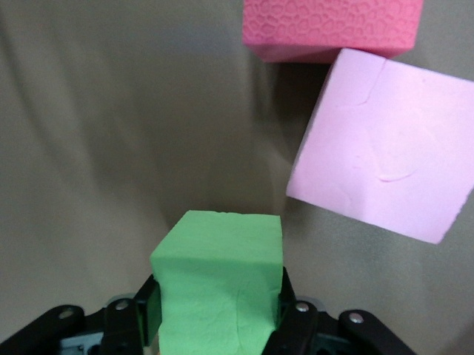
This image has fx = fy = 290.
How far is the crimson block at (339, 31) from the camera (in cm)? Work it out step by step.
Physical size ~ 6.0 cm
Opposite edges: (242, 31), (416, 31)
Size in pixels = 416 - 242 = 174 px
Distance = focal length * physical size / size in pixels = 290 * 6.0 / 174 = 10.0 cm
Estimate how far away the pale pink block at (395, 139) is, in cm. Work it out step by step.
Physical size ~ 5.9 cm
Opposite edges: (368, 222), (419, 68)
Size in pixels = sqrt((419 - 368)**2 + (222 - 68)**2) = 162 px
Distance = focal length * physical size / size in pixels = 290 * 5.9 / 162 = 10.6 cm
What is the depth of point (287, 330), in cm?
9.4
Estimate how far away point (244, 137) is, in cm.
17.7
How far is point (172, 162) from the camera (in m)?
0.191
